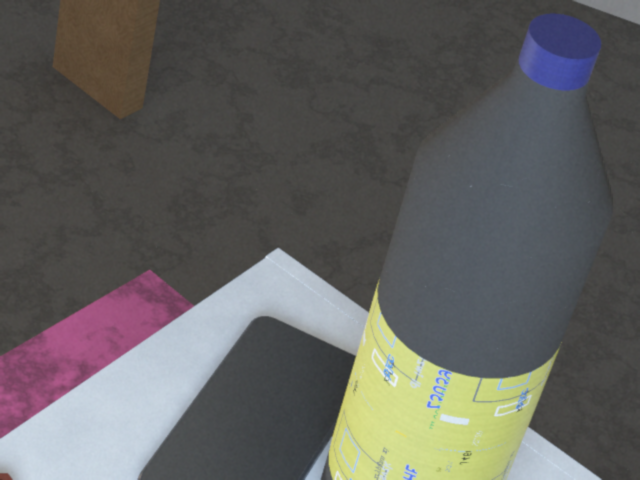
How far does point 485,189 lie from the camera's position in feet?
2.482

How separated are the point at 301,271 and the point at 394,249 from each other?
10.25 inches

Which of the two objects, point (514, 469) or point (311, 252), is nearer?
point (514, 469)

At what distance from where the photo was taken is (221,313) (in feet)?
3.381

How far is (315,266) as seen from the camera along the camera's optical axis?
2.914 m

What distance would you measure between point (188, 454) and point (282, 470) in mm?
49

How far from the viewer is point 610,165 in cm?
325.2

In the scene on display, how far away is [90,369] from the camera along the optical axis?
1.682 m

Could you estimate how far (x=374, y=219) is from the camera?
3025mm

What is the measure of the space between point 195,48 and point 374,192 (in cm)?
45.2

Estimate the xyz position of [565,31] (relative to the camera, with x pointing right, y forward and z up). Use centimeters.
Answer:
(9.9, 74.2, 8.4)

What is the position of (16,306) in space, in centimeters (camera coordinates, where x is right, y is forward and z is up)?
(-45.0, 272.7, -9.9)

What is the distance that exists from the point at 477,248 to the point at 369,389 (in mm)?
117

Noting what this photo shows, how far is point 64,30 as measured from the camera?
10.120 feet

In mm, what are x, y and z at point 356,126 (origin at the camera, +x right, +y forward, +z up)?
(63, 3196, 197)

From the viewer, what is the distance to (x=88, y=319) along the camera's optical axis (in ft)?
5.668

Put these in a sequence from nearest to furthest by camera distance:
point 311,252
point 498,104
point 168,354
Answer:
point 498,104 < point 168,354 < point 311,252

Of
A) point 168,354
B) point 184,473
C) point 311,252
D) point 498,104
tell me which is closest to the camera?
point 498,104

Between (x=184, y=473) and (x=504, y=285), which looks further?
(x=184, y=473)

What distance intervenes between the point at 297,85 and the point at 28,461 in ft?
7.730

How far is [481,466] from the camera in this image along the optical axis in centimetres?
85.7

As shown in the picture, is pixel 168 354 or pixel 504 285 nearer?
pixel 504 285

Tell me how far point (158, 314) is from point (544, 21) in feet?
3.435
